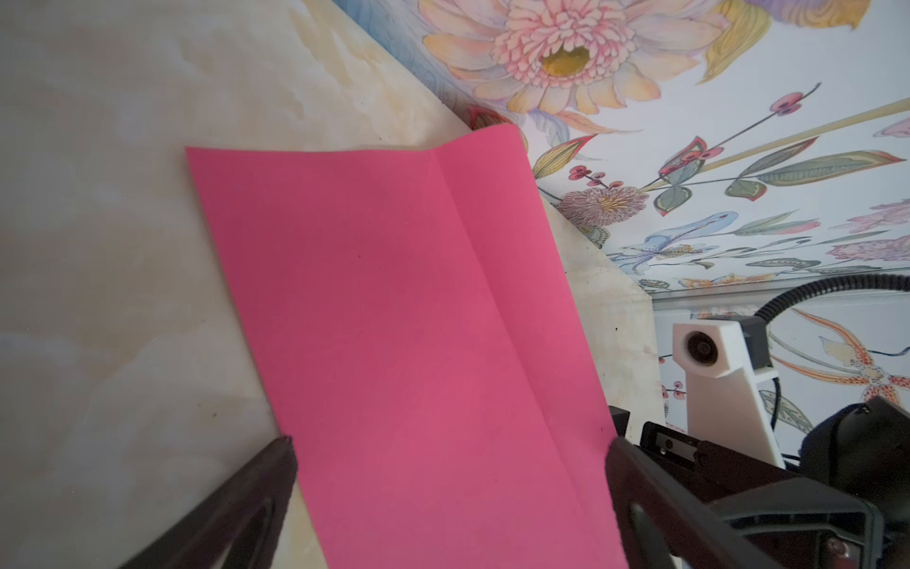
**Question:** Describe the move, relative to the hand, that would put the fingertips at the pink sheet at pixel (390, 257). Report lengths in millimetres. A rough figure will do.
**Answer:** left 26 mm, up 34 mm, forward 62 mm

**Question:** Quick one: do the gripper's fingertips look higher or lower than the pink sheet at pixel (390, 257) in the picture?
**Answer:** lower

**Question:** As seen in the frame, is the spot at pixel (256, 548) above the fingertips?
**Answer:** no

